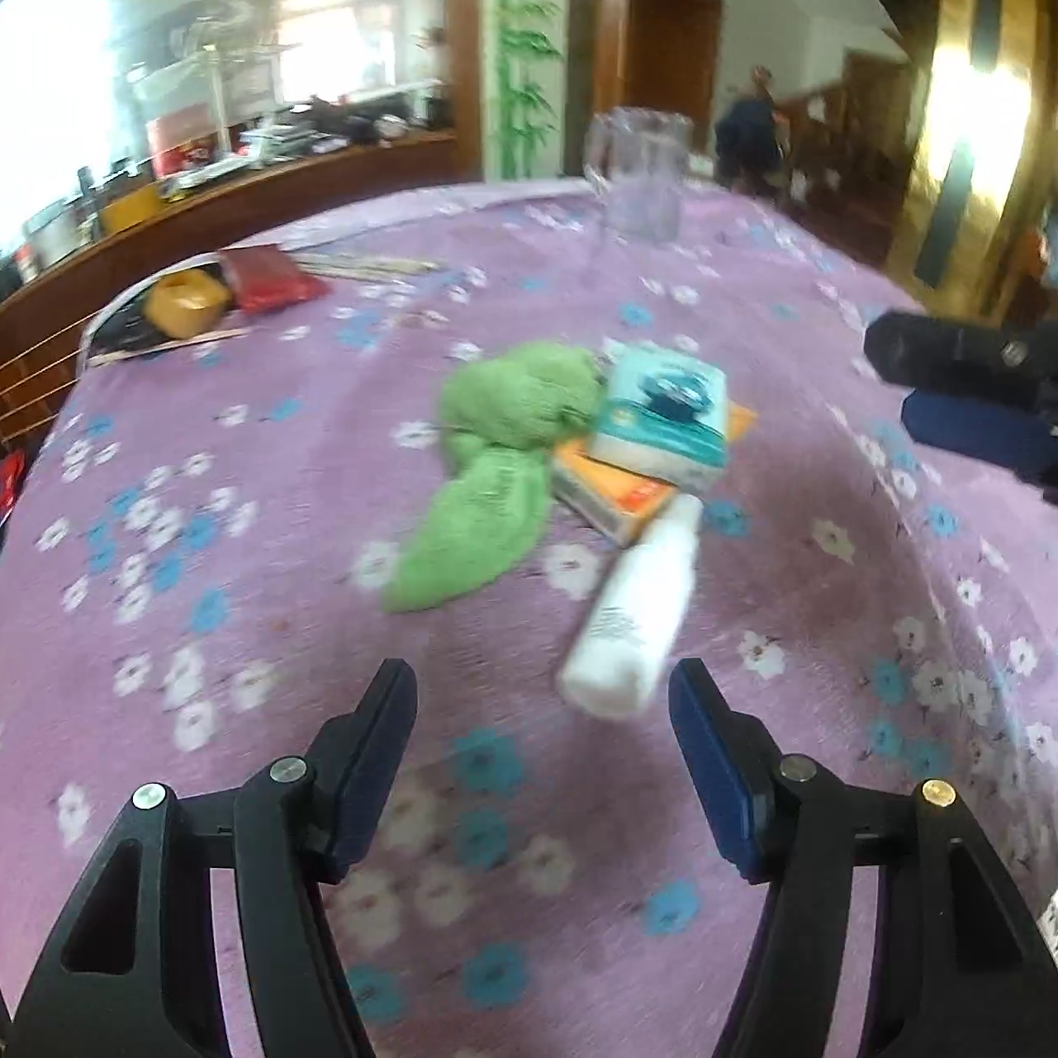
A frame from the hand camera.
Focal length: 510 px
Operator: In the wrist camera image, does the red pouch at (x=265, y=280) need to be moved right or left to be at the green cloth at (x=504, y=410)?
Robot: right
Operator: For a robot that picked up the white bottle, which way would it carry it to reach the red pouch, left or right in the frame?
Robot: left
Operator: Does sliding the red pouch across to the green cloth at (x=504, y=410) bring it closer to the camera or take it farther from the camera?
Robot: closer
Operator: Would the white bottle be narrow enough for fingers opened to 0.068 metres?
Robot: Yep
Operator: Against the red pouch as a reference, what is the depth of the white bottle relative to the camera? Answer farther or closer.
Robot: closer
Operator: To place the green cloth at (x=504, y=410) at the white bottle, would a person move it down or up in the picture?
Robot: down
